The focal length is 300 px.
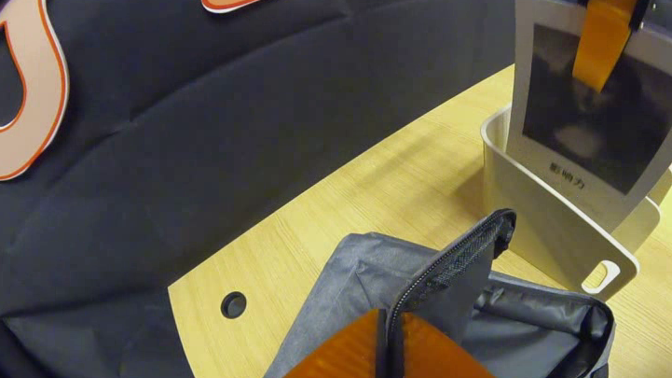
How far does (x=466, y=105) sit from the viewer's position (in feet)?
2.061

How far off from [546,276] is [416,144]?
38.5 cm

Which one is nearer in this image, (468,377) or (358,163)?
(468,377)

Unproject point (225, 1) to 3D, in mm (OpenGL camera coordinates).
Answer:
(-144, 252, -272)

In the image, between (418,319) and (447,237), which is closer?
(418,319)

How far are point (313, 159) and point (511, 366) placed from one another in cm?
48.5

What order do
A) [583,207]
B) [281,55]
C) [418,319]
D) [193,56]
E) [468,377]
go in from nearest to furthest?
[468,377]
[418,319]
[583,207]
[193,56]
[281,55]

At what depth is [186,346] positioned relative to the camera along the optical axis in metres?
0.434

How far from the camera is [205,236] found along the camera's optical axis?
0.515 meters

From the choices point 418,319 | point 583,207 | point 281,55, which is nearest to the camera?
point 418,319

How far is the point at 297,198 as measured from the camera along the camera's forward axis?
0.587m

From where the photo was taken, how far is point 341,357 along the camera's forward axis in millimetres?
96

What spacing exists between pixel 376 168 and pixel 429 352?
19.72 inches

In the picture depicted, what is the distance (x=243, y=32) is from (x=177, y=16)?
9.5 centimetres

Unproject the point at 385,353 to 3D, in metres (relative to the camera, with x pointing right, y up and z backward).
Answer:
(0.017, -0.072, -0.097)

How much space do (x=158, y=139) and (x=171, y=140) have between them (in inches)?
0.78

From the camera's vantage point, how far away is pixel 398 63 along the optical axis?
498mm

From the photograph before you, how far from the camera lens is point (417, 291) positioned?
13.6 cm

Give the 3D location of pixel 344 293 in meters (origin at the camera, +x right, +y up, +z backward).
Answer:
(0.008, -0.158, -0.376)

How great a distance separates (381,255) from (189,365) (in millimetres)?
429

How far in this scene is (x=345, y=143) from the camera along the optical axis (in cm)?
56.5

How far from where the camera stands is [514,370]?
0.232m

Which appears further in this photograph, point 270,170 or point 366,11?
point 270,170
